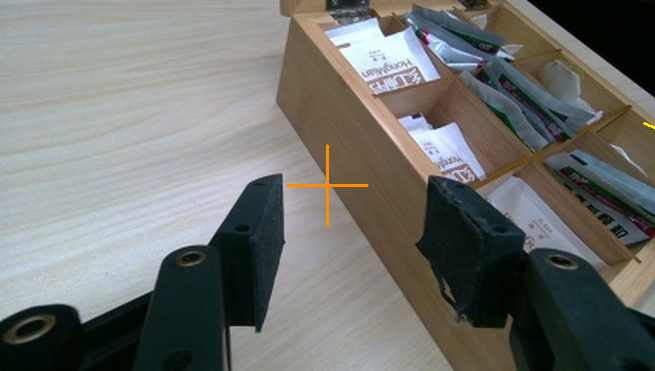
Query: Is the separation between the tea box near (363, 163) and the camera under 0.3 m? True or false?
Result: True.
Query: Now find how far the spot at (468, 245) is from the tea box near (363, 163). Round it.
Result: Straight-line distance, the tea box near (363, 163) to the spot at (468, 245): 0.12 m.
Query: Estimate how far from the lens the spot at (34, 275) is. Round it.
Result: From the viewpoint of this photo, the spot at (34, 275) is 0.16 m away.
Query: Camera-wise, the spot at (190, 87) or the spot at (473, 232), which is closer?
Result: Comparing how far the spot at (190, 87) and the spot at (473, 232) are from the camera, the nearer is the spot at (473, 232).
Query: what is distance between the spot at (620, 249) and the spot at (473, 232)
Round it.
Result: The 3D distance between the spot at (620, 249) and the spot at (473, 232) comes to 0.15 m.
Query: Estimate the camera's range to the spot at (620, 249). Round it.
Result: The distance between the camera and the spot at (620, 249) comes out to 0.17 m.
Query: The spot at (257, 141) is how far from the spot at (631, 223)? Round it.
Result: The direct distance between the spot at (631, 223) and the spot at (257, 141) works out to 0.23 m.
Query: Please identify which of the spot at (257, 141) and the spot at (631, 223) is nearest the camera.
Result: Comparing the spot at (257, 141) with the spot at (631, 223), the nearer to the camera is the spot at (631, 223).
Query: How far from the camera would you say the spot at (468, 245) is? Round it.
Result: The spot at (468, 245) is at a depth of 0.08 m.
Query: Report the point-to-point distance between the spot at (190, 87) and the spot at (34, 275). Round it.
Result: The straight-line distance between the spot at (190, 87) and the spot at (34, 275) is 0.16 m.
